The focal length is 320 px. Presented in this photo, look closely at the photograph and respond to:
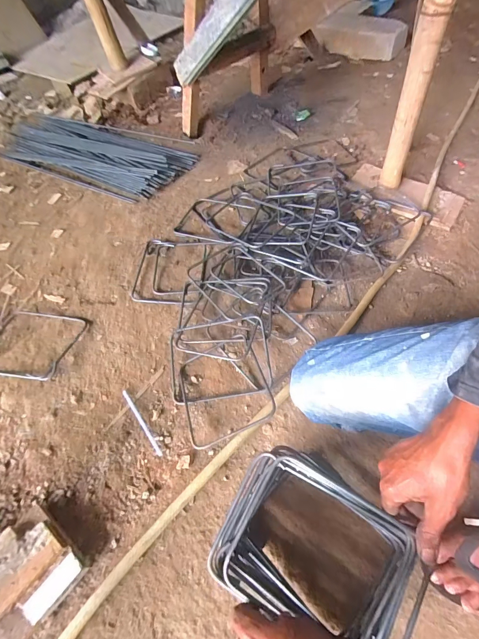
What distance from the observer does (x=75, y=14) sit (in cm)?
200.3

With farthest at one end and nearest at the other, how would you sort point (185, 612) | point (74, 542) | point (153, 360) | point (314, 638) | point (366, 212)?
point (366, 212)
point (153, 360)
point (74, 542)
point (185, 612)
point (314, 638)

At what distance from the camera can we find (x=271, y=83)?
1390mm

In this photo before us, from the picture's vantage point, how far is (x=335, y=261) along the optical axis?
0.84 meters

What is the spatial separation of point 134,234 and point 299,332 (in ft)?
1.89

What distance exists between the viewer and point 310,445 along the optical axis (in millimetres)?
614

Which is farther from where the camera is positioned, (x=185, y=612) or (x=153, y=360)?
(x=153, y=360)

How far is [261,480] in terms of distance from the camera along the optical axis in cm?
44.1

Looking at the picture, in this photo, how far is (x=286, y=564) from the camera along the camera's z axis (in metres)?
0.51

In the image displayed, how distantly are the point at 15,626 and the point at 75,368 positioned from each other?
17.32 inches

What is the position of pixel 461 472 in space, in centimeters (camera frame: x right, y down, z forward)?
(23.5, 16.2, 31.6)

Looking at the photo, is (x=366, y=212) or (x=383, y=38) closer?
(x=366, y=212)

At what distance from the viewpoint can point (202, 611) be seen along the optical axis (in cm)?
48.3

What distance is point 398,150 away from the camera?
2.904 ft

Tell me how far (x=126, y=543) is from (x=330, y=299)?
2.146 ft

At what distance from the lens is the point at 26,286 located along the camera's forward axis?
956 millimetres

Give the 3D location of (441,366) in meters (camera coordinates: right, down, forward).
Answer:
(0.282, 0.066, 0.426)

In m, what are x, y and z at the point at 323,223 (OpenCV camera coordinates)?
(0.230, -0.256, 0.873)

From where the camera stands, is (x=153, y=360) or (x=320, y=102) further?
(x=320, y=102)

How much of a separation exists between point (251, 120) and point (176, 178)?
42.8cm

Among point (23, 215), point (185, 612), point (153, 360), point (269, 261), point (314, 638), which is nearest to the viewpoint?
point (314, 638)

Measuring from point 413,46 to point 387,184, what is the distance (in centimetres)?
34.2

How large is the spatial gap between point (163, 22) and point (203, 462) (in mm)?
2404
